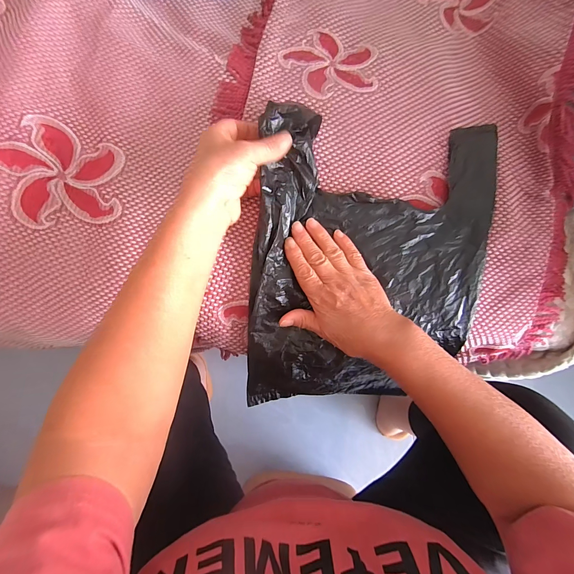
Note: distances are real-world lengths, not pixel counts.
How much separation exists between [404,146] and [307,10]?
0.757ft

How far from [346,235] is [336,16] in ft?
1.017

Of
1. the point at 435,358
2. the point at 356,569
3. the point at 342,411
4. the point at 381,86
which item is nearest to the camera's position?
the point at 356,569

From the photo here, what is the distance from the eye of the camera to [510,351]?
1.330ft

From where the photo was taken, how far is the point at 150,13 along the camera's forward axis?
381mm

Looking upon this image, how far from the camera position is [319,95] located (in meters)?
0.360

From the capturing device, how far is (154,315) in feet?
0.783

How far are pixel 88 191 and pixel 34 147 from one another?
0.074 m

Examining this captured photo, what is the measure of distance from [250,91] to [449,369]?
377mm

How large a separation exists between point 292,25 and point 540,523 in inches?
22.48

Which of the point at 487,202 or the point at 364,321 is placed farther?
the point at 487,202

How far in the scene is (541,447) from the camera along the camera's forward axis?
256 millimetres

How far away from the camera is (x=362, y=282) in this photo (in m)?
0.331

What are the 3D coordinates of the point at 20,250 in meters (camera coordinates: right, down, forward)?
(-0.302, -0.041, 0.335)

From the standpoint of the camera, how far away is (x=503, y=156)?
0.396 m

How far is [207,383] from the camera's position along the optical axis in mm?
723

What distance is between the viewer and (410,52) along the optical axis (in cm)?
38.9

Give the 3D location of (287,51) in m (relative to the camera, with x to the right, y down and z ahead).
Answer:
(0.000, -0.291, 0.366)

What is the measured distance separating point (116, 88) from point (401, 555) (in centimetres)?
55.9

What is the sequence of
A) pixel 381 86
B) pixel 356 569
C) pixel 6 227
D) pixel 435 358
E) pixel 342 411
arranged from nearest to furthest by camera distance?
pixel 356 569 → pixel 435 358 → pixel 6 227 → pixel 381 86 → pixel 342 411

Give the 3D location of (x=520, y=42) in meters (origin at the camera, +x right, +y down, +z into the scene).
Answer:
(0.308, -0.323, 0.390)

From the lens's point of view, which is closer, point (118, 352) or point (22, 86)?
point (118, 352)

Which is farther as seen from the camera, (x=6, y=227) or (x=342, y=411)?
(x=342, y=411)
